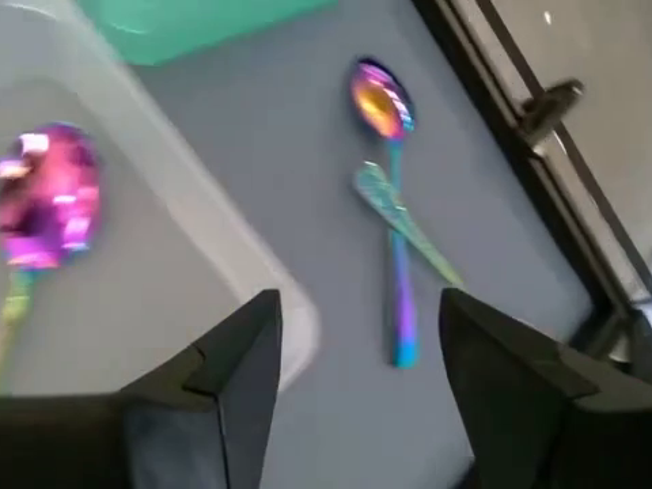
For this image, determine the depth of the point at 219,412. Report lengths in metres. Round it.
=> 0.06 m
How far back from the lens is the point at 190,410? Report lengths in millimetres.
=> 56 mm
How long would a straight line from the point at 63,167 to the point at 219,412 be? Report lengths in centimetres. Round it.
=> 18 cm
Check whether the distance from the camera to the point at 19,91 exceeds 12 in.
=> no
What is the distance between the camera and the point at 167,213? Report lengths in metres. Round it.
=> 0.23 m
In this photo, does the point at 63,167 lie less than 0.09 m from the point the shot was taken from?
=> no
